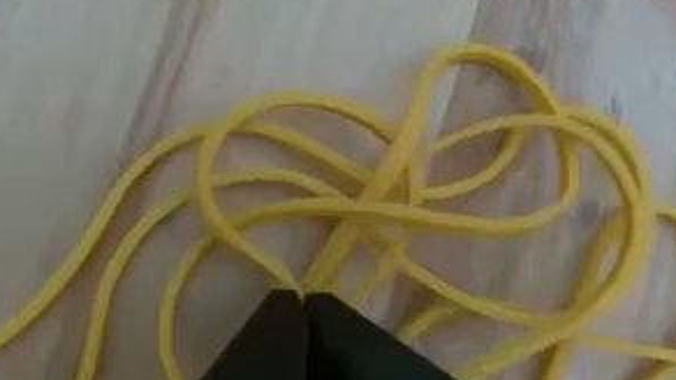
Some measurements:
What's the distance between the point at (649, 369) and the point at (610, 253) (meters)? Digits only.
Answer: 0.022
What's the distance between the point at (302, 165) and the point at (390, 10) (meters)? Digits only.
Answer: 0.029
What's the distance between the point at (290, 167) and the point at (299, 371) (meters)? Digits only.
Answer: 0.042
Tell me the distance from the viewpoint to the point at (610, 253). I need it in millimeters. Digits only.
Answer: 136
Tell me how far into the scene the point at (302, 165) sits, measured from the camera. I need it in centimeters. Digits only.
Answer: 11.5
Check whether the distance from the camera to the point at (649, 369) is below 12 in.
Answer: Yes
